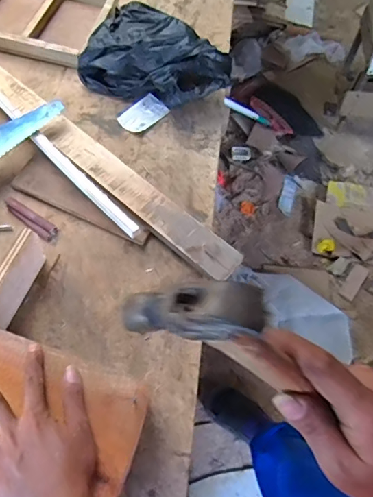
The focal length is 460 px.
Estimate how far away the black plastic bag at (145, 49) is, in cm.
88.1
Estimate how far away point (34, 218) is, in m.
0.740
